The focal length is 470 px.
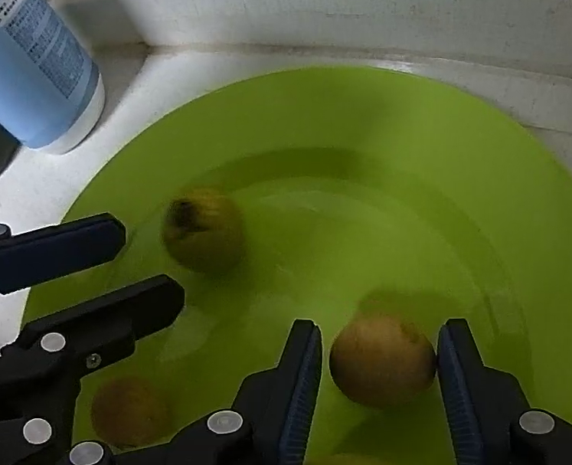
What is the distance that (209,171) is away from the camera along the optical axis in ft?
0.603

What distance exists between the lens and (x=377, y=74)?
0.166 meters

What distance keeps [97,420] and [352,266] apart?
10.2 cm

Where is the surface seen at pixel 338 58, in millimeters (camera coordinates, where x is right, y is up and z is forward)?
(22, 80, 206)

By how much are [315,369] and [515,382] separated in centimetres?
4.7

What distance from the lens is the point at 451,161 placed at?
14.8 centimetres

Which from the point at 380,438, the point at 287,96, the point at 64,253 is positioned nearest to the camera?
the point at 380,438

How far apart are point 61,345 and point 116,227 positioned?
0.206 feet

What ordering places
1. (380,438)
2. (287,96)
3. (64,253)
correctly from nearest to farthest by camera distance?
(380,438) < (64,253) < (287,96)

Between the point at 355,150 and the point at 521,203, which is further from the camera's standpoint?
the point at 355,150

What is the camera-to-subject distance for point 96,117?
0.784ft

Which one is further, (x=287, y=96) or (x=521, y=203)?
(x=287, y=96)

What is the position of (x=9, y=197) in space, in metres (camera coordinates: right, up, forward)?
(-0.168, 0.018, 0.248)

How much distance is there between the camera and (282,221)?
0.172 meters

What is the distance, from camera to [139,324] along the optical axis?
0.138 m

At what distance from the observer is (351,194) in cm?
16.6

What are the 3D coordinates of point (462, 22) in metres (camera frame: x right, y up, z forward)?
(0.067, 0.083, 0.164)

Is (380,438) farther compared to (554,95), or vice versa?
(554,95)

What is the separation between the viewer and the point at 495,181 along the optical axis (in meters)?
0.139

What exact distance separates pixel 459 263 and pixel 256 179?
0.082 m

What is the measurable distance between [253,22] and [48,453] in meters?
0.195

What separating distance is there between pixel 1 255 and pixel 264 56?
0.153 m

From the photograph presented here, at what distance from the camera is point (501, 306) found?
130 mm
